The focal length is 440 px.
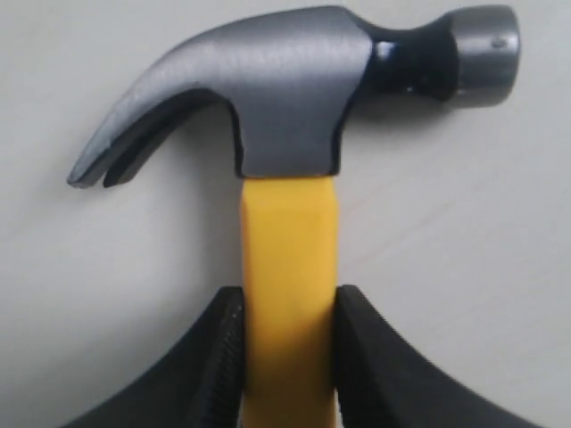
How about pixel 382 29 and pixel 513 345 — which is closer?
pixel 382 29

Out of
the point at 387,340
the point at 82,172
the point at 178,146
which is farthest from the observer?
the point at 178,146

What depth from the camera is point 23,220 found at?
14.6 centimetres

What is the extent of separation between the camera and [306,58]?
9.3cm

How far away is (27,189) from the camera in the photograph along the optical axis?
144 mm

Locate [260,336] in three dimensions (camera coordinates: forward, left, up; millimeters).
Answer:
(102, 6, -32)

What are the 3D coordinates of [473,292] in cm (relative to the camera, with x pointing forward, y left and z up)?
(13.0, -5.5, -2.8)

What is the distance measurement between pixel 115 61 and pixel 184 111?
1.57 inches

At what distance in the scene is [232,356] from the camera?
9.4 centimetres

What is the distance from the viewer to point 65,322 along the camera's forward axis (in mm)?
150

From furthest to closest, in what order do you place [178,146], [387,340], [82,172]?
[178,146], [82,172], [387,340]

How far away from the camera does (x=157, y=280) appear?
143mm

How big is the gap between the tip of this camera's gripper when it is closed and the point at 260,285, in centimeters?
2.4

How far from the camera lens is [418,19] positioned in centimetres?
12.0

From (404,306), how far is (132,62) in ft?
0.360

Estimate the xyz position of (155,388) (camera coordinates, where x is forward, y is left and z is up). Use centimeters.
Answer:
(7.1, 2.1, -3.1)

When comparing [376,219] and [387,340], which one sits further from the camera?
[376,219]

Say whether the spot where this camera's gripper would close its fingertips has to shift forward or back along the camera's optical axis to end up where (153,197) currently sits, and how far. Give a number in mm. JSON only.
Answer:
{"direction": "forward", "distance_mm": 19}

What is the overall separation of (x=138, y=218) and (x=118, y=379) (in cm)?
5.7

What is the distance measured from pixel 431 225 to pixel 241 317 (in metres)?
0.062

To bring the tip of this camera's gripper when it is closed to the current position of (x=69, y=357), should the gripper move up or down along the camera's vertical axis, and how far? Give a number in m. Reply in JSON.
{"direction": "down", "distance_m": 0.021}

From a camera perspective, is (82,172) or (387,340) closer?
(387,340)

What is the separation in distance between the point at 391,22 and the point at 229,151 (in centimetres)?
5.8

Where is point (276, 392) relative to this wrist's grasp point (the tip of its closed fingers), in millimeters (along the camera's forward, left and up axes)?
(-18, 3, -12)

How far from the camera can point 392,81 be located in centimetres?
9.9

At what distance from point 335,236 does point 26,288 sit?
112mm

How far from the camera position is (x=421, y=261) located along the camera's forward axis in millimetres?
130
